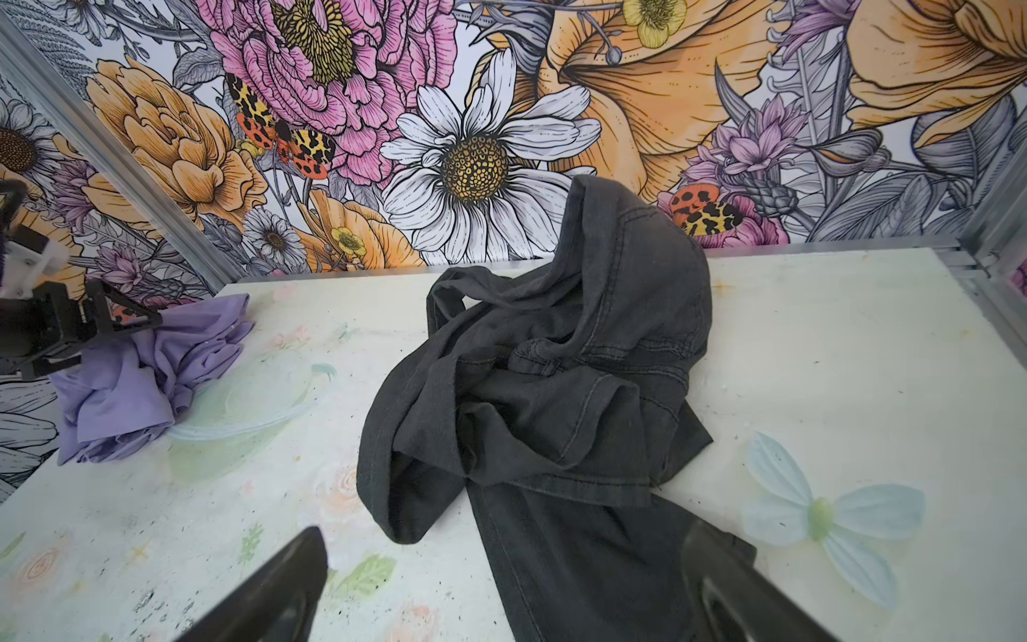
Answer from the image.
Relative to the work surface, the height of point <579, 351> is 8.8 centimetres.
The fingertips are 21.6 centimetres off the work surface.
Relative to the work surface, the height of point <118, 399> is 7.0 centimetres.
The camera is 31.6 centimetres above the work surface.
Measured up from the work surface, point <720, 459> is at 0.0 centimetres.
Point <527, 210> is 6.1 centimetres above the work surface.
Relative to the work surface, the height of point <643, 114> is 15.5 centimetres.
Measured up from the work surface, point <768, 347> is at 0.0 centimetres.
